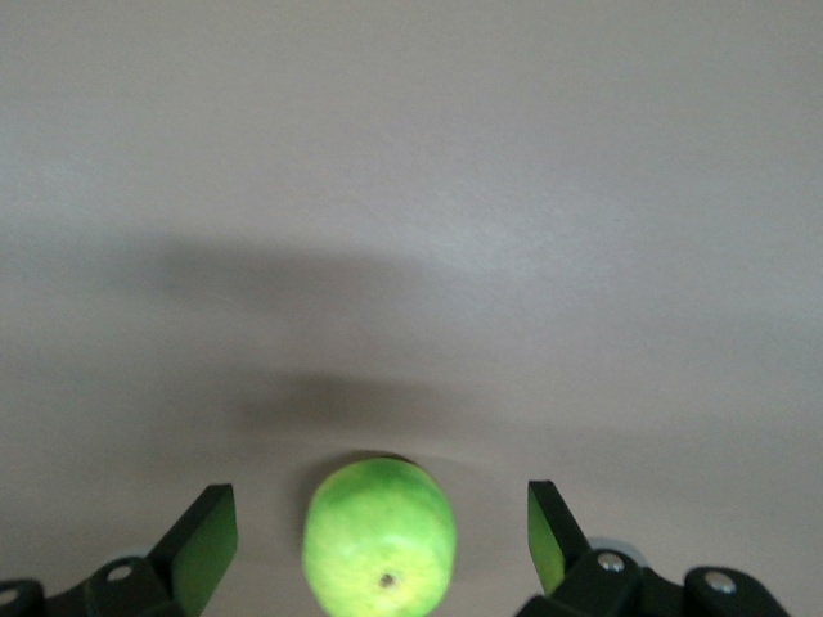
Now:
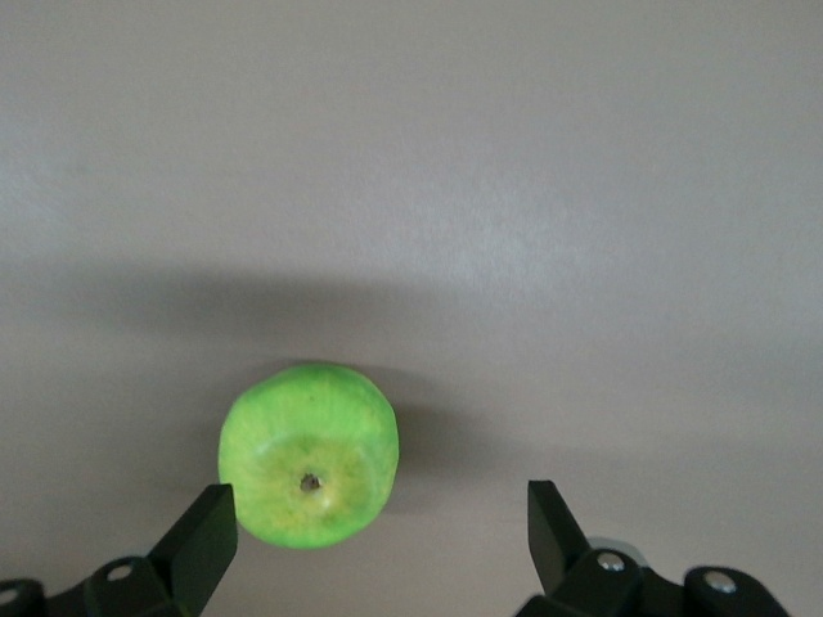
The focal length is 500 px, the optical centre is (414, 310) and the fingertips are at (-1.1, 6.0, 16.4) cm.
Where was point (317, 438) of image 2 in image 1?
[395, 545]
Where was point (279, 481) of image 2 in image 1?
[362, 581]
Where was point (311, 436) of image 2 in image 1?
[390, 544]
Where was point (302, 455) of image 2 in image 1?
[382, 560]
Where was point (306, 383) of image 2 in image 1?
[381, 493]
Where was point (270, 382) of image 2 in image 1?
[346, 483]
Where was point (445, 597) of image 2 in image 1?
out of view
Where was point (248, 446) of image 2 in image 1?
[335, 550]
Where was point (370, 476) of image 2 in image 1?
[437, 574]
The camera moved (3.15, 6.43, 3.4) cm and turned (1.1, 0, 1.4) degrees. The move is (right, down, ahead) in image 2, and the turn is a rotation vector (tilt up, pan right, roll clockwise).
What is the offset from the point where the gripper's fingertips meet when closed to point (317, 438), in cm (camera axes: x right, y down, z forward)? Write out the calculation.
Match in image 1: (395, 545)
Lens distortion: small
Without the rotation = (395, 545) rotated by (-1.1, 0, -1.4) degrees = (401, 557)
Shift in y = 557 - 438 = 119 px
Pixels from centre = 557 - 310 = 247 px
Depth = (focal length · move down - pixels from centre · move ahead) / shift = (500 · 6.43 - 247 · 3.4) / 119 = (3215 - 839.8) / 119 = 2375.2 / 119 = 20.0 cm
Right of the camera = (x - centre x) · depth / focal length = (317 - 414) · 20.0 / 500 = -3.9 cm
Down from the camera = (y - centre y) · depth / focal length = (438 - 310) · 20.0 / 500 = 5.1 cm
Offset = (right, down, depth) - fingertips = (-3.9, 5.1, 20.0) - (-1.1, 6.0, 16.4) = (-2.8, -0.9, 3.6) cm
Between the fingers? no
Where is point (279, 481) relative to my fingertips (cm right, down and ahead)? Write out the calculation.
Match in image 1: (362, 581)
Lens distortion: small
Without the rotation = (362, 581) rotated by (-1.1, 0, -1.4) degrees = (368, 595)
Shift in y = 595 - 481 = 114 px
Pixels from centre = 595 - 310 = 285 px
Depth = (focal length · move down - pixels from centre · move ahead) / shift = (500 · 6.43 - 285 · 3.4) / 114 = (3215 - 969) / 114 = 2246 / 114 = 19.7 cm
Right of the camera = (x - centre x) · depth / focal length = (279 - 414) · 19.7 / 500 = -5.3 cm
Down from the camera = (y - centre y) · depth / focal length = (481 - 310) · 19.7 / 500 = 6.7 cm
Offset = (right, down, depth) - fingertips = (-5.3, 6.7, 19.7) - (-1.1, 6.0, 16.4) = (-4.2, 0.7, 3.3) cm
Between the fingers? no
